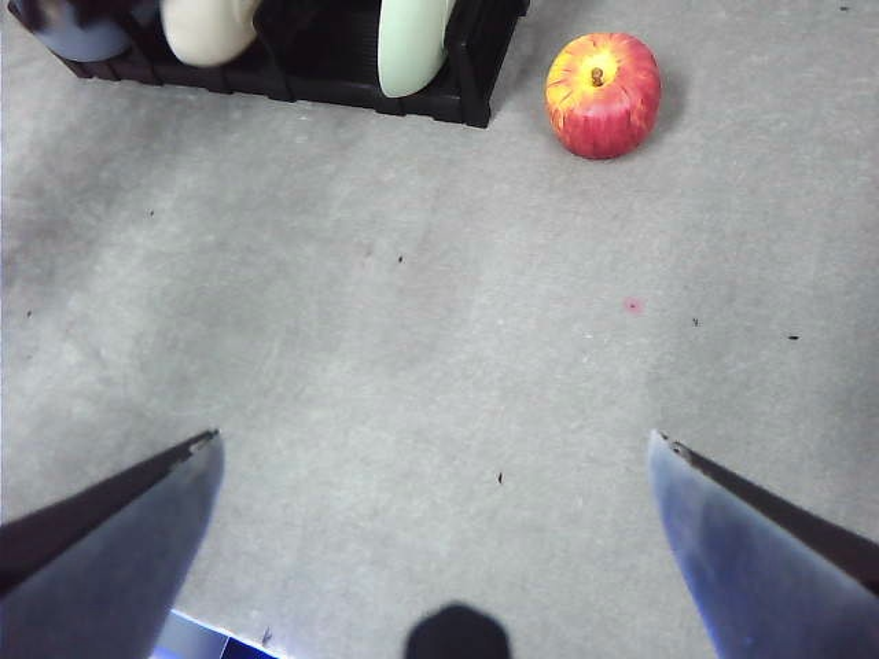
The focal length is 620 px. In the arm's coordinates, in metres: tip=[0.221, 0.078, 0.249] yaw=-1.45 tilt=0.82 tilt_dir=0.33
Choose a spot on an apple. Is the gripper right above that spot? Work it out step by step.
Apple: at (602, 78)
Spot straight below the gripper: (534, 549)
Gap right in the picture ≈ 0.057 m
Gap up in the picture ≈ 0.260 m
Picture right, in the arm's axes = (cos(yaw), sin(yaw)) = (cos(-1.45), sin(-1.45)) = (0.121, -0.993)
Picture up, in the arm's axes = (-sin(yaw), cos(yaw)) = (0.993, 0.121)
Move = gap right × picture right + gap up × picture up = 0.057 × (0.121, -0.993) + 0.260 × (0.993, 0.121) = (0.265, -0.025) m
Target = tip + move = (0.221, 0.078) + (0.265, -0.025) = (0.486, 0.053) m
Length of the move = √(0.265² + (-0.025)²) = 0.266 m
Lined up (within 0.02 m)? 0.266 ≥ 0.02, so no
